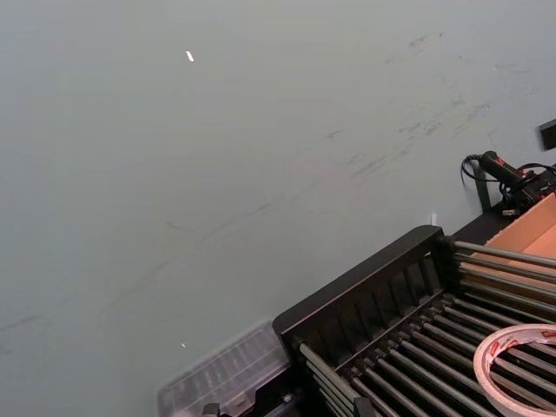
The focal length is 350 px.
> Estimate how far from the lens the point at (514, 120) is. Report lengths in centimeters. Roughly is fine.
about 60 centimeters
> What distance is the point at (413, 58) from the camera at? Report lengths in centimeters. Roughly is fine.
about 47 centimeters
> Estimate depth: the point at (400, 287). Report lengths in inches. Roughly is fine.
about 18 inches
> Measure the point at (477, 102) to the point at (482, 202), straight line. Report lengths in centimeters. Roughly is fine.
about 18 centimeters
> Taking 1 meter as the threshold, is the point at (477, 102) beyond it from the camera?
no
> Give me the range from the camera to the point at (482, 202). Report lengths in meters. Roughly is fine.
about 0.61 meters
